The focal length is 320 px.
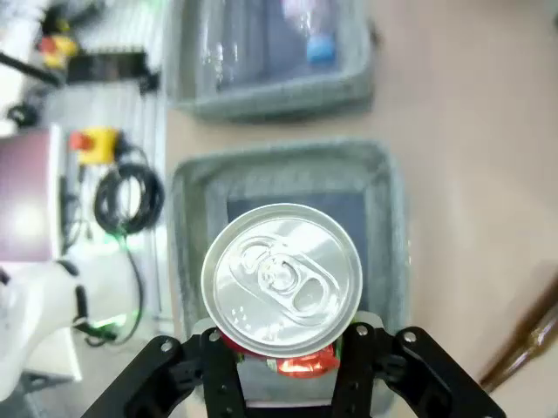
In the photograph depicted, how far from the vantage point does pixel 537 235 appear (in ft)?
0.959

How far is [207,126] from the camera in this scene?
0.390 meters

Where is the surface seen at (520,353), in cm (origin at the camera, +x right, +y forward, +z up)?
(28.1, 26.8, -16.2)

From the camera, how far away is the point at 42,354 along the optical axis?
553mm

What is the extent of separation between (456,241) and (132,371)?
0.340 meters

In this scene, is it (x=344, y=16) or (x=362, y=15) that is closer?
(x=362, y=15)

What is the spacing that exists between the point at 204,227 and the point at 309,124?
0.174 meters

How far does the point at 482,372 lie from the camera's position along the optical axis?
0.305 m

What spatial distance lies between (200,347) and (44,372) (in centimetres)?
78.5

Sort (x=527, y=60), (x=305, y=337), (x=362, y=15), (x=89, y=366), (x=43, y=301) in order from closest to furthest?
(x=305, y=337), (x=362, y=15), (x=527, y=60), (x=43, y=301), (x=89, y=366)

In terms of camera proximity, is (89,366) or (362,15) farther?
(89,366)

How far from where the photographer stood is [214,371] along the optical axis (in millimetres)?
89

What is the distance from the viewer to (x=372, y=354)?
0.309ft

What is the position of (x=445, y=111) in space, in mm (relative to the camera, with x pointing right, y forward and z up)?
(193, 323, 121)

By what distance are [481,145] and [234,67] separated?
0.318 metres

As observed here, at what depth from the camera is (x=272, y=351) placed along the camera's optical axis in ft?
0.303

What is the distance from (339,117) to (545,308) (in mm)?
356

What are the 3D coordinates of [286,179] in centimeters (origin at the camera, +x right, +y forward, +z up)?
(0.7, 35.0, 3.9)

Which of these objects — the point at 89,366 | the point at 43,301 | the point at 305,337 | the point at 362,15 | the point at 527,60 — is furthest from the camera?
the point at 89,366

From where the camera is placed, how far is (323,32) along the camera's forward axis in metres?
0.327

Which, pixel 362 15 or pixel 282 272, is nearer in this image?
pixel 282 272

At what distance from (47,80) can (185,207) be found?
0.474 metres

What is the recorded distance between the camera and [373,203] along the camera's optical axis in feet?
1.064
